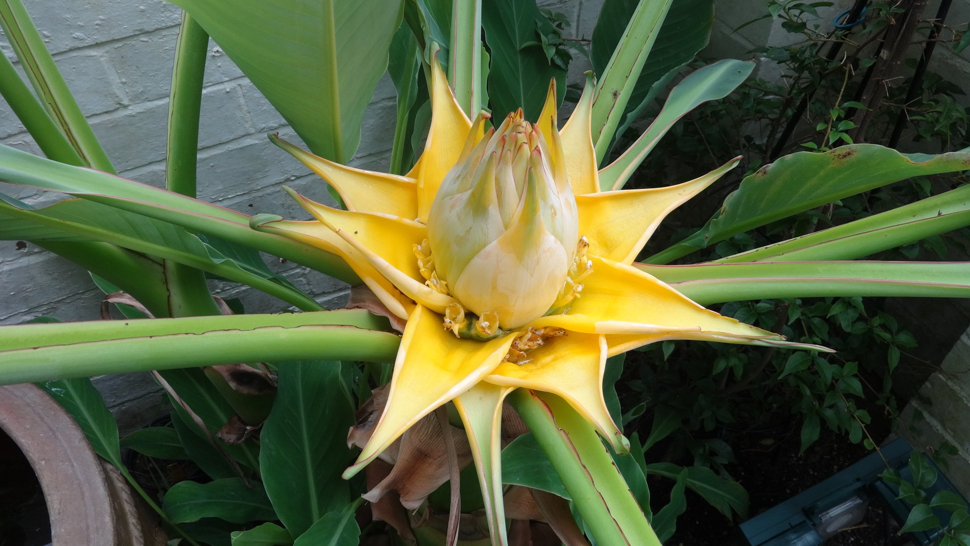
1. I'm wondering whether the cream flower bud is less wide than 13 cm.
Yes.
2. What's the length of the vector from the yellow banana flower at pixel (x=506, y=264) to the green stem at pixel (x=185, y=161)?
About 21.6 cm.
3. For my depth test, please say which of the green stem at pixel (x=185, y=161) and the cream flower bud is the farther object.
The green stem.
4. How far is the pointed yellow petal at pixel (x=640, y=307) from me, looking through this camera?
About 37.7 cm.
